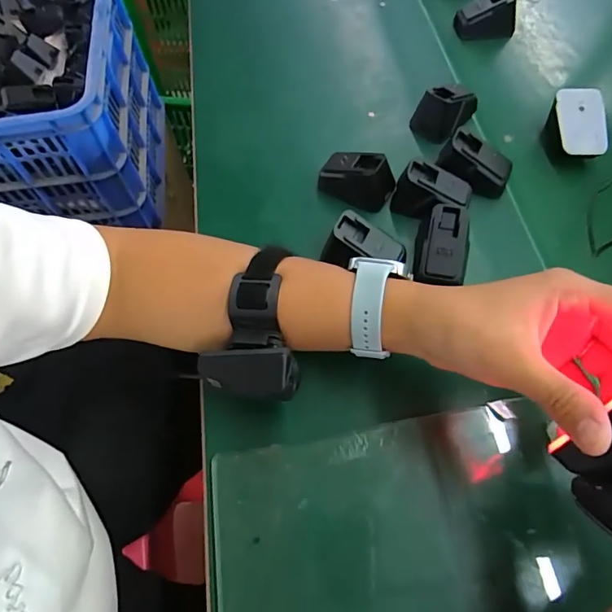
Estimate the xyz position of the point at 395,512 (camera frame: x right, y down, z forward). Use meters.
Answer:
(0.061, 0.138, 0.314)

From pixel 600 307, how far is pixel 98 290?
307 millimetres

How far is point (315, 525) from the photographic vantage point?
0.321 m

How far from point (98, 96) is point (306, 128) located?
312 millimetres

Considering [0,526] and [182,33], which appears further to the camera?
[182,33]

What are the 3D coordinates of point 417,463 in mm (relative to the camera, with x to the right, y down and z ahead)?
(78, 109, 323)

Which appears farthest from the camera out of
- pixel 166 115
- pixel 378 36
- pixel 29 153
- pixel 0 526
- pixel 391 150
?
pixel 166 115

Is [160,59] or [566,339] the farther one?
[160,59]

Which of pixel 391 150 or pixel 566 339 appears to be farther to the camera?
pixel 391 150

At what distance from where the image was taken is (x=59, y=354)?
1.533 ft

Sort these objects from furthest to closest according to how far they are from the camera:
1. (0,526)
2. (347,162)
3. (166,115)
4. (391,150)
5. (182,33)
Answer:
(182,33), (166,115), (391,150), (347,162), (0,526)

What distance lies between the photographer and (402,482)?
0.320 metres

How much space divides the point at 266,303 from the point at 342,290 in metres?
0.052

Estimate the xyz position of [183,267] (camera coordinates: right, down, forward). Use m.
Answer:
(-0.088, -0.028, 0.329)

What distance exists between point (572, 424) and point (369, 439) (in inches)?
5.84

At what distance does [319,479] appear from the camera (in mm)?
327

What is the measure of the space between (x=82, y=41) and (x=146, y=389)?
0.564m

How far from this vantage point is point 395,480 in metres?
0.321

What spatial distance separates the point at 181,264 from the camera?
13.00 inches

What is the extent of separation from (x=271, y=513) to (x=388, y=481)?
0.084m

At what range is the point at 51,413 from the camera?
1.569 feet

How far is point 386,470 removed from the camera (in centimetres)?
32.4

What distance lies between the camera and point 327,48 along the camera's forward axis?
539mm
